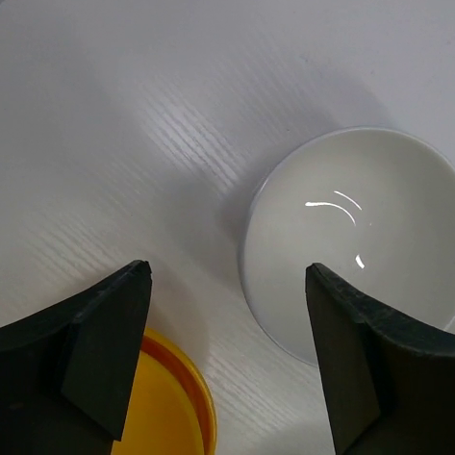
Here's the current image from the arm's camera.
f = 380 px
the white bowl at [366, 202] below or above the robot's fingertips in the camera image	above
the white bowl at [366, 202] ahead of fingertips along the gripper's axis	8.1 centimeters
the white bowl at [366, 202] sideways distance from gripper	right: 8.4 centimeters
